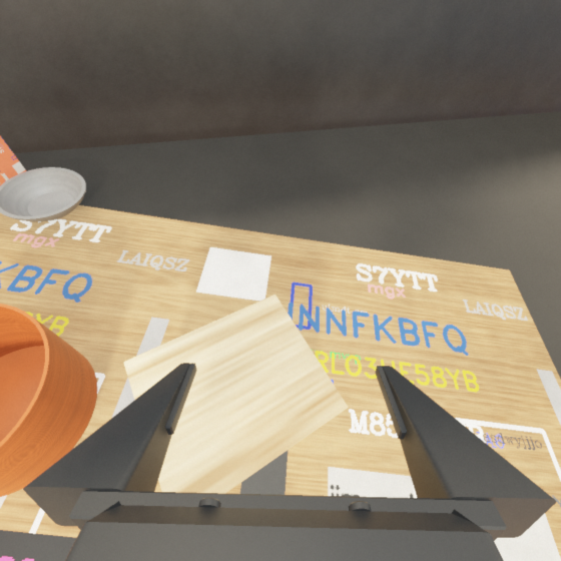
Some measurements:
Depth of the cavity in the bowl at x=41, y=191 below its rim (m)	0.02
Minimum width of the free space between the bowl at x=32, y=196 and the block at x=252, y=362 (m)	0.21
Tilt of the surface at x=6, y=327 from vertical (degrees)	1
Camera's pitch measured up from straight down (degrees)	34
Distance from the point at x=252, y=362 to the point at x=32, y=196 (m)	0.33
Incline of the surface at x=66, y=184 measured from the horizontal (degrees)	45
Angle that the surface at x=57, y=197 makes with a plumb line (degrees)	90
